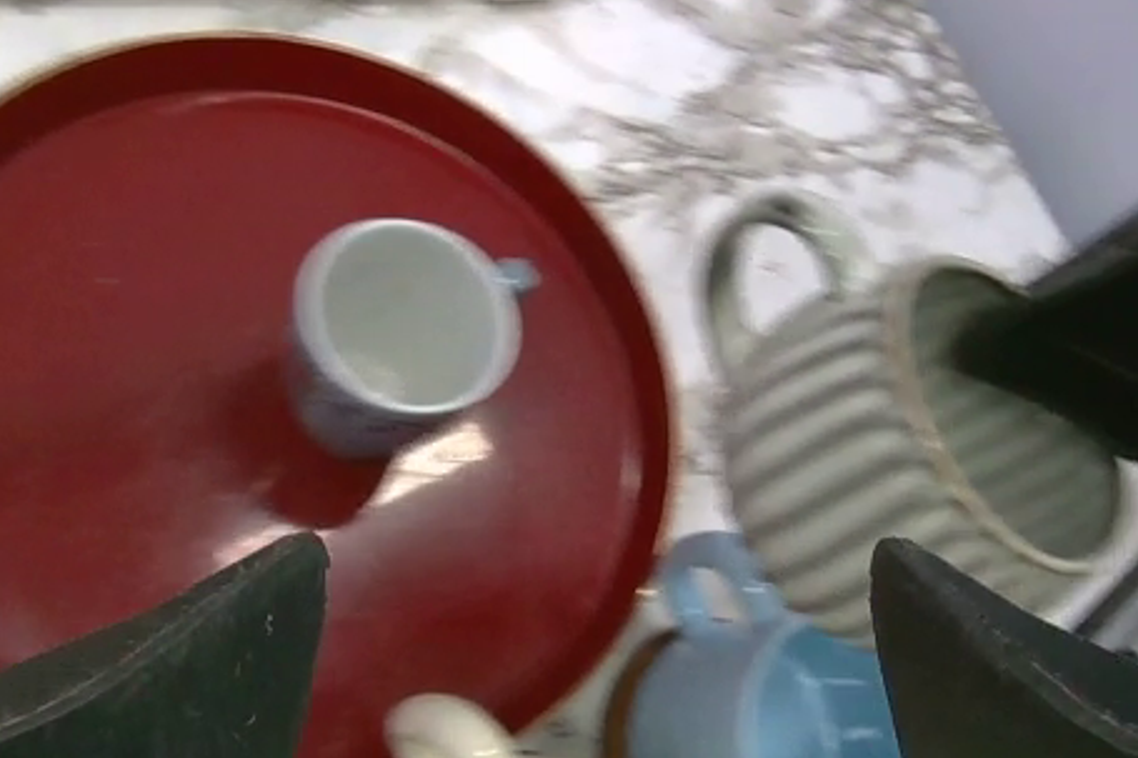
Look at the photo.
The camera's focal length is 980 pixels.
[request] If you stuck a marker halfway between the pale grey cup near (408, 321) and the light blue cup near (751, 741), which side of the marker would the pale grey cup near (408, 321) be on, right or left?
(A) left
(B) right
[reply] A
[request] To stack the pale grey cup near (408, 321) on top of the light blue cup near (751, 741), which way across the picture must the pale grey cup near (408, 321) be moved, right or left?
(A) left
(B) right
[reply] B
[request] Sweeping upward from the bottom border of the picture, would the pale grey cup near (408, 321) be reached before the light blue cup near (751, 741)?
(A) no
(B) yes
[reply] A
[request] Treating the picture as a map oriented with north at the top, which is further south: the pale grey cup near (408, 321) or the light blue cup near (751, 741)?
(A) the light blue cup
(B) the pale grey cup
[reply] A
